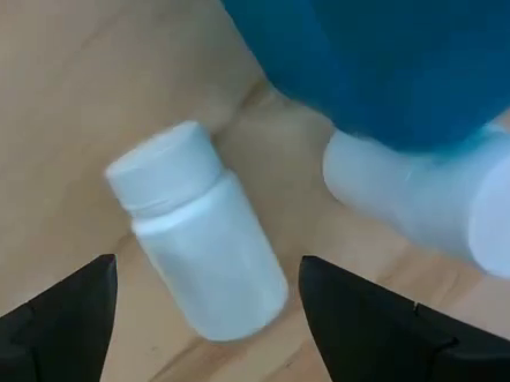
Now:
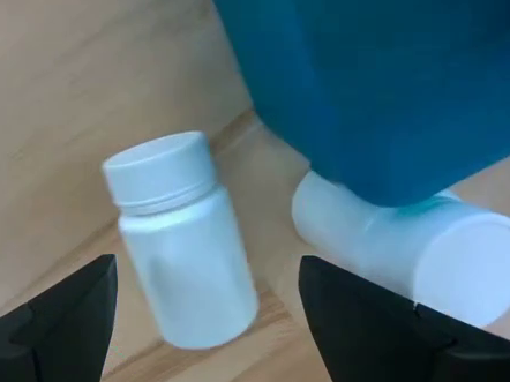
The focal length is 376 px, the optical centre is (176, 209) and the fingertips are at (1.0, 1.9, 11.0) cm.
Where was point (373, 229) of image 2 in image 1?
[413, 180]
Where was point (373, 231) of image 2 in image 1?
[413, 182]
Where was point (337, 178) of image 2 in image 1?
[362, 132]
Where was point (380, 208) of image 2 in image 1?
[413, 156]
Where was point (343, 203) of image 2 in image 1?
[375, 158]
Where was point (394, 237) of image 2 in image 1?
[438, 185]
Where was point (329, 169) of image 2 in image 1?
[353, 123]
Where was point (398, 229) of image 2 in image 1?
[442, 176]
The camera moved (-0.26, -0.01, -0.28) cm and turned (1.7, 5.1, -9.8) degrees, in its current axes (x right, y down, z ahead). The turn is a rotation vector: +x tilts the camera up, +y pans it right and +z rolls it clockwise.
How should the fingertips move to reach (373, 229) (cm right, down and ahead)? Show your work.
Match in image 1: (413, 180)
Lens distortion: small
Without the rotation = (413, 180) rotated by (-1.7, -5.1, 9.8) degrees = (369, 228)
Disparity in x = 369 - 373 = -4 px, too small to triangulate
Depth by eye ≈ 10.8 cm
Right of the camera = (x - centre x) × depth / focal length = (373 - 176) × 10.8 / 376 = 5.7 cm
Down from the camera = (y - centre y) × depth / focal length = (229 - 209) × 10.8 / 376 = 0.6 cm
From the fingertips = (right, down, depth) - fingertips = (5.7, 0.6, 10.8) - (1.0, 1.9, 11.0) = (4.7, -1.3, -0.2) cm
If I closed now, would that point be between the fingertips? maybe
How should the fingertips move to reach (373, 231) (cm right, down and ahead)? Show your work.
Match in image 1: (413, 182)
Lens distortion: small
Without the rotation = (413, 182) rotated by (-1.7, -5.1, 9.8) degrees = (369, 230)
Disparity in x = 369 - 373 = -4 px, too small to triangulate
Depth by eye ≈ 10.8 cm
Right of the camera = (x - centre x) × depth / focal length = (373 - 176) × 10.8 / 376 = 5.7 cm
Down from the camera = (y - centre y) × depth / focal length = (231 - 209) × 10.8 / 376 = 0.6 cm
From the fingertips = (right, down, depth) - fingertips = (5.7, 0.6, 10.8) - (1.0, 1.9, 11.0) = (4.7, -1.3, -0.2) cm
If I closed now, would that point be between the fingertips? maybe
